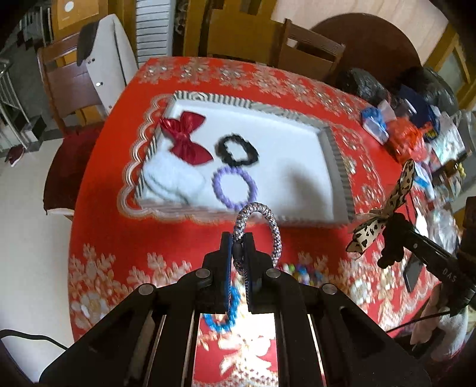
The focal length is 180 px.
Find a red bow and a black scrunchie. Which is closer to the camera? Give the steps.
Red bow: at (190, 152), depth ≈ 25.7 cm
Black scrunchie: at (220, 148), depth ≈ 28.4 cm
Comparison: 25.7 < 28.4
Closer to the camera: red bow
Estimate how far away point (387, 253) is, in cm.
15.5
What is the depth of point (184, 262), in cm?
21.0
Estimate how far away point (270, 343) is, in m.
0.181
